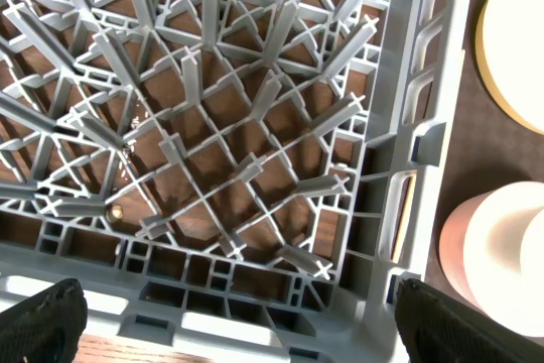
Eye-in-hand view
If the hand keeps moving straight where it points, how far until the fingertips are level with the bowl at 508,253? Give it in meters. 0.109 meters in the pointing direction.
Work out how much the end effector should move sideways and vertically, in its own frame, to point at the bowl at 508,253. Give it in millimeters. Move 187 millimeters right and 71 millimeters down.
